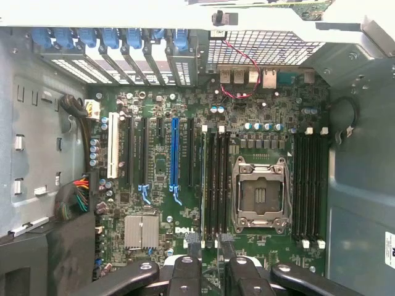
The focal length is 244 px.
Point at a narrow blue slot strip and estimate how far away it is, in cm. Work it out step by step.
Position in the image: (173, 154)
Opposite edges: (172, 117), (175, 202)
Apparent span = sqrt((175 - 172)^2 + (202 - 117)^2) = 85 px
True span ≈ 11.0 cm
Distance = focal length * true span / apparent span = 244 * 11.0 / 85 = 31.6 cm
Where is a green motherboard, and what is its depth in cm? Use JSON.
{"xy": [160, 104], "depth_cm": 33.4}
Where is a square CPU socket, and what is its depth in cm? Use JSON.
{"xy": [260, 195], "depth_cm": 33.0}
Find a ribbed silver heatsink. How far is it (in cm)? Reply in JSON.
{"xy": [141, 231], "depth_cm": 32.7}
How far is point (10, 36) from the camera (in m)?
0.20
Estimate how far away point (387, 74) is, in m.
0.22
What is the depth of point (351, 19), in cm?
19.7
